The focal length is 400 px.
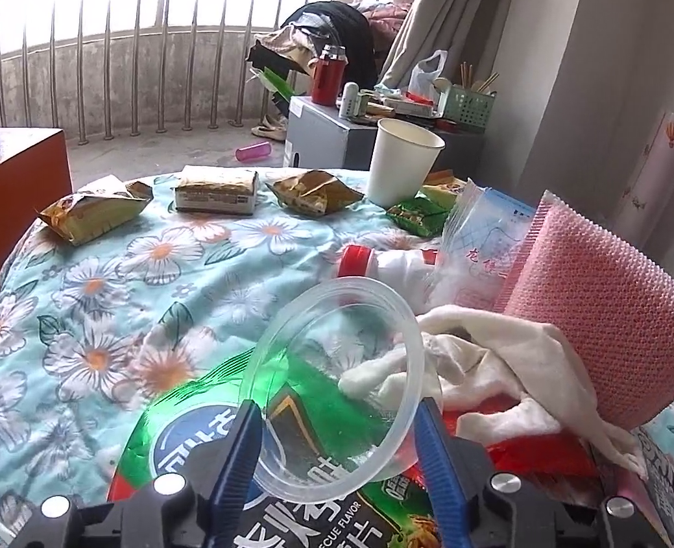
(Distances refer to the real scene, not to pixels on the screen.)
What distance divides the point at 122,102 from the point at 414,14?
1549 millimetres

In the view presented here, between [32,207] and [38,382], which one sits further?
[32,207]

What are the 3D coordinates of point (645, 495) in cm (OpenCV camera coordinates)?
(15.8, 10.7, 13.2)

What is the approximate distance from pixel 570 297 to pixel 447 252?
0.085 m

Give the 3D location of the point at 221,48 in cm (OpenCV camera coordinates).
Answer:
(-62.6, -125.2, 187.6)

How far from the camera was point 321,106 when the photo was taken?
114.5 cm

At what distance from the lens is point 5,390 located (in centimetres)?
16.7

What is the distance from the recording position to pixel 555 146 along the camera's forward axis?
1287 millimetres

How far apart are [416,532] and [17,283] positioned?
322 millimetres

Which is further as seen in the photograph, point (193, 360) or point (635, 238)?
point (635, 238)

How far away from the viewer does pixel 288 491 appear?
130 mm

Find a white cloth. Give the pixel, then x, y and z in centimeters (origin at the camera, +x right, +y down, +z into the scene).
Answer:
(500, 366), at (7.8, 4.3, 17.5)

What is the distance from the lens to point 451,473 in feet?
0.261

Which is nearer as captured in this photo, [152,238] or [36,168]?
[152,238]

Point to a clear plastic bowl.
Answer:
(344, 379)

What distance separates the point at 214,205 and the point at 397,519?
0.304 m

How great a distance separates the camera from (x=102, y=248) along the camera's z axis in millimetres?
284

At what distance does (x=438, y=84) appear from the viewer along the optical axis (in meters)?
1.190

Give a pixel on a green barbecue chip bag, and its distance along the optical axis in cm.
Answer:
(299,522), 12.5 cm

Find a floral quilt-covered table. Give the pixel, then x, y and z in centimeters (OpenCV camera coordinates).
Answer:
(78,314), at (-17.4, 2.4, 22.7)

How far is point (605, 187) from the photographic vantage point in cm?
150.9
